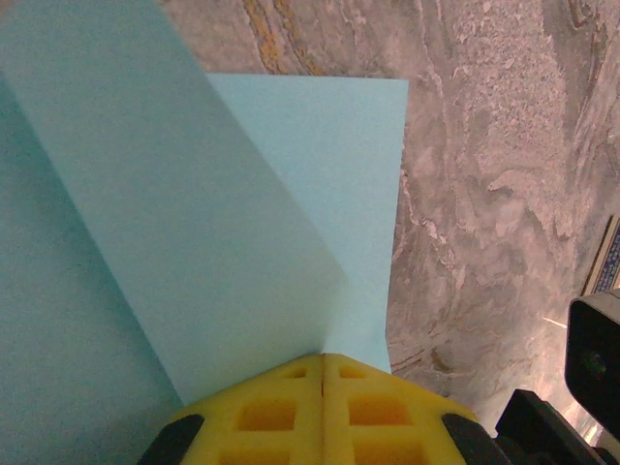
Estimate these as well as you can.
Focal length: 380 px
From the viewpoint of this photo, point [226, 451] is 5.8 cm away.
Point [297, 418] lies at roughly 6.3 cm from the camera.
The range from the camera to point [319, 413] is 6.4 cm.
Point [339, 193] sits 8.2 cm from the camera.
Point [488, 255] has a depth from the camera of 14.6 cm.
The distance separating point [297, 418] and point [488, 255] is roughly 11.0 cm.
The depth at point [375, 400] is 7.1 cm.
